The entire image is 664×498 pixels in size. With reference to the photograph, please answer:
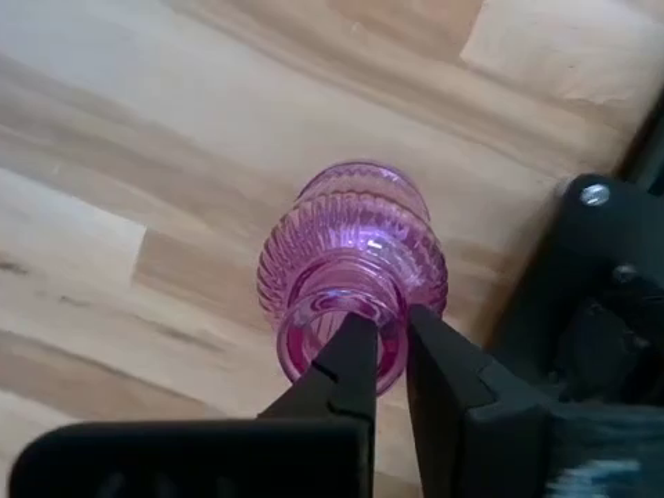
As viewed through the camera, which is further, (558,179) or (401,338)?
(558,179)

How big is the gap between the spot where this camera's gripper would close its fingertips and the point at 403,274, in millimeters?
14

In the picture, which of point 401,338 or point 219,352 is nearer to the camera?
point 401,338

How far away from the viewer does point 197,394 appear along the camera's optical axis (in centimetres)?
25.8

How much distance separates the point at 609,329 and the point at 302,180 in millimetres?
146

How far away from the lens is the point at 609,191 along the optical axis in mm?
181

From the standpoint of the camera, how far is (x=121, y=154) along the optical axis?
0.735 feet

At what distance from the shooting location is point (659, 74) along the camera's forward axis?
7.49 inches

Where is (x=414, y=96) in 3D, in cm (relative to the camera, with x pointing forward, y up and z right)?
(20.3, 7.0, 3.8)

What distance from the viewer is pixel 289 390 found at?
2.59 inches

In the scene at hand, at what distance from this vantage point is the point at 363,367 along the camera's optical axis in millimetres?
73

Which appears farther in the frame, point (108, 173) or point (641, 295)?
point (108, 173)

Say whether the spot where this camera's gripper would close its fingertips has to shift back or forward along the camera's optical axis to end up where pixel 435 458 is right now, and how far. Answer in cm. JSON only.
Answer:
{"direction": "back", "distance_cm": 3.8}

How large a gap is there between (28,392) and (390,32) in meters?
0.28

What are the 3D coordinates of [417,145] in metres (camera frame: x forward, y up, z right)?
(0.209, 0.048, 0.040)

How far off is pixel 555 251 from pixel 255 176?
5.60 inches

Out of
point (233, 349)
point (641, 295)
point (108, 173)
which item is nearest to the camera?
point (641, 295)

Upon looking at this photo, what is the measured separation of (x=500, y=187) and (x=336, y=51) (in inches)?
3.87

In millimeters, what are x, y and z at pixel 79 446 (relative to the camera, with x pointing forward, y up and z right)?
(35, -15, -20)

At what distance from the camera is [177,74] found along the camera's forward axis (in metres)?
0.21

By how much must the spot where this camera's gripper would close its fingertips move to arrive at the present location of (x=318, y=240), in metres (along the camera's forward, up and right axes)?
(0.010, 0.021, -0.017)

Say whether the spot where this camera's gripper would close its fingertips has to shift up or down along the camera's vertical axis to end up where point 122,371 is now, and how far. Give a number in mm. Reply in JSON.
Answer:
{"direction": "down", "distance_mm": 51}

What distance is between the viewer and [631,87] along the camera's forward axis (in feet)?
0.63

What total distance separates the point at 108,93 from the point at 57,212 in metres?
0.07

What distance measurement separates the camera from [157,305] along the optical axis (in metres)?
0.24

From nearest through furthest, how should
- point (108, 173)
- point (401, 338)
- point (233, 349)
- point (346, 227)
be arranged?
point (401, 338), point (346, 227), point (108, 173), point (233, 349)

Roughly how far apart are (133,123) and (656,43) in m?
0.24
